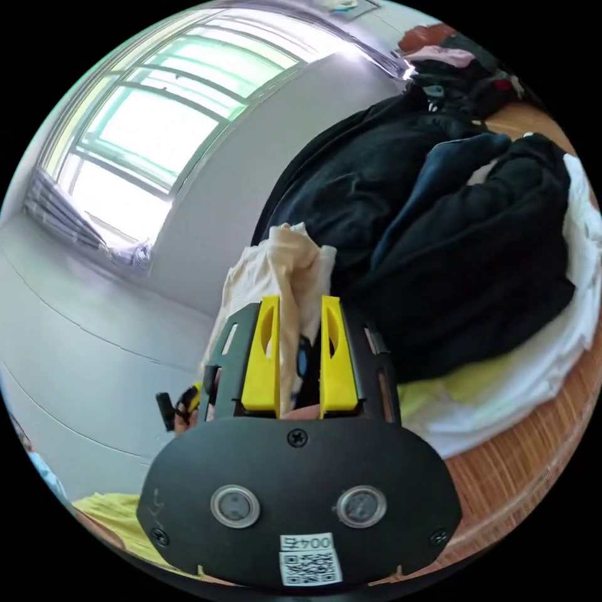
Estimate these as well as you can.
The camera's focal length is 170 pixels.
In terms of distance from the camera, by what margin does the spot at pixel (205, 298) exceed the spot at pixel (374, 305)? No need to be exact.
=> Approximately 1.21 m.
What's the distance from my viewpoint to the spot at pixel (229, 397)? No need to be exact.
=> Approximately 0.06 m.
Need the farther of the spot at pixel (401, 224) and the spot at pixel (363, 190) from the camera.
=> The spot at pixel (363, 190).
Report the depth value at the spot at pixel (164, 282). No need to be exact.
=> Approximately 1.21 m.
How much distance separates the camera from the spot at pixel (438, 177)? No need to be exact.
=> Approximately 0.16 m.
